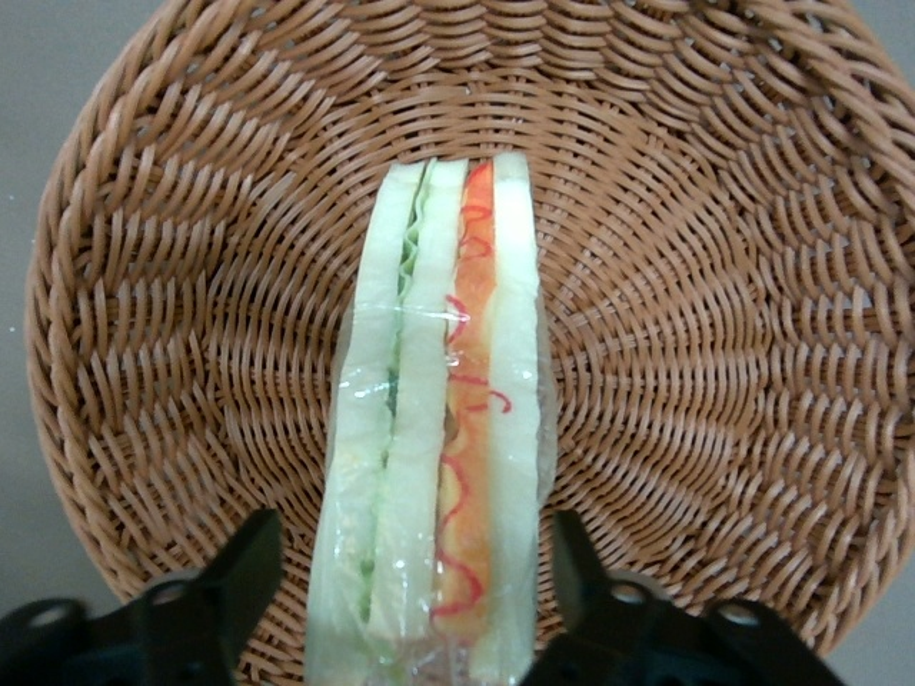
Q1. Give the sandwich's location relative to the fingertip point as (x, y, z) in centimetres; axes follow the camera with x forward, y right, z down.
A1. (-3.9, 0.7, -2.2)

